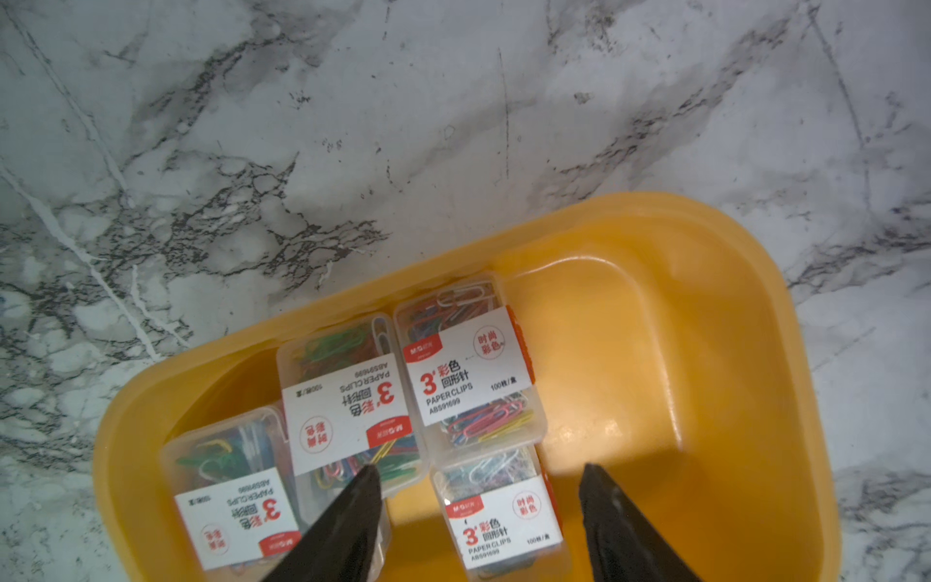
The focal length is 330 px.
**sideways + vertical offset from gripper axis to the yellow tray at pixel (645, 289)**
right: 3.0 inches, up: 0.9 inches

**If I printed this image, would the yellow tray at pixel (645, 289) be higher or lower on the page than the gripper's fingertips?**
higher

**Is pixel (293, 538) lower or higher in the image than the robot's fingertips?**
lower

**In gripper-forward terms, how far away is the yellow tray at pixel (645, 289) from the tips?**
2.8 inches

